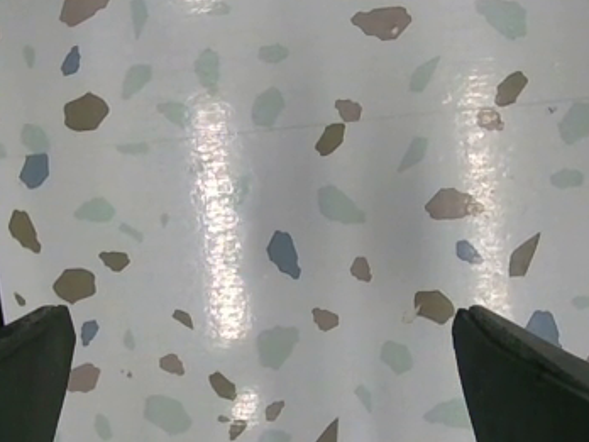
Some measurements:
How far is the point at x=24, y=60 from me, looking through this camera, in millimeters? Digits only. 262
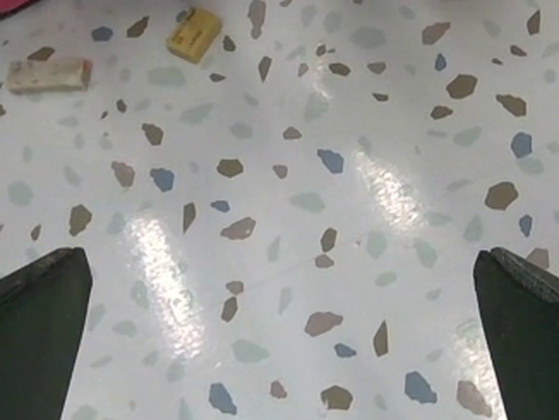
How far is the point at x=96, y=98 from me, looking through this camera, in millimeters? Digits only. 438
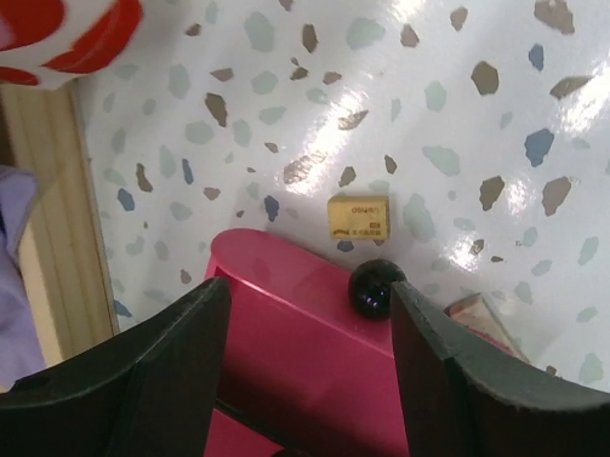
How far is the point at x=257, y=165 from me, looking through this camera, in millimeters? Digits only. 276
